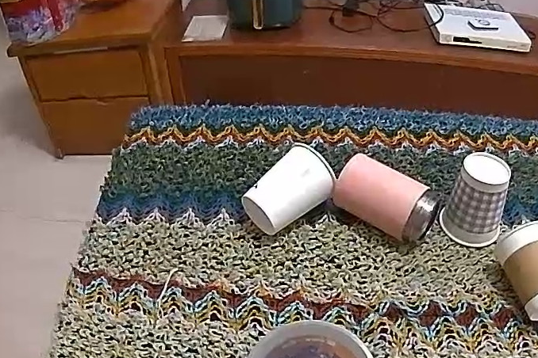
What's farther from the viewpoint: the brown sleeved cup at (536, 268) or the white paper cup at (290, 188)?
The white paper cup.
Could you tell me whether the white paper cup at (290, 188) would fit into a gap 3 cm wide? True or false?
False.
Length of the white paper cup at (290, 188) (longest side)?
10.0 cm.
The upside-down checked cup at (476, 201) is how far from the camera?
48.4 cm.
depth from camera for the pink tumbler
49.7 cm.
